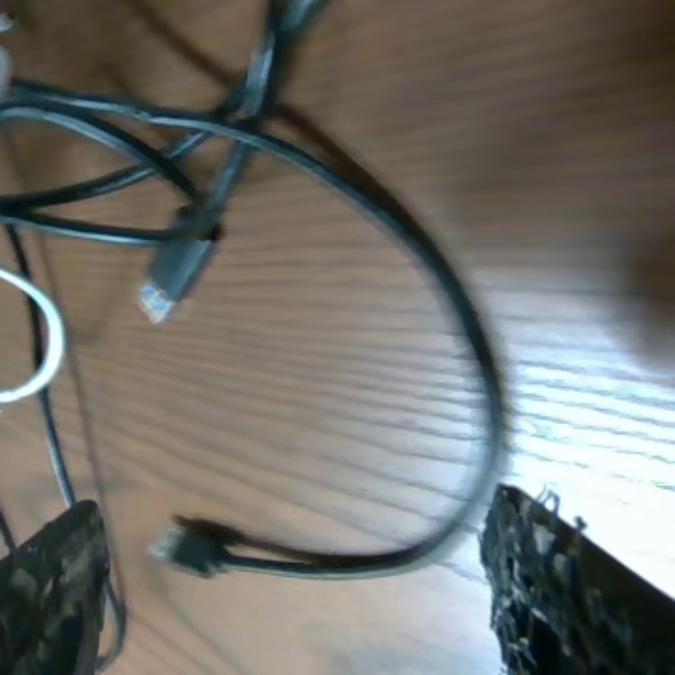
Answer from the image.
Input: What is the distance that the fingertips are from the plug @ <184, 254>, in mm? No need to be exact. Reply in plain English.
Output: The Euclidean distance from the gripper fingertips to the plug @ <184, 254> is 104 millimeters.
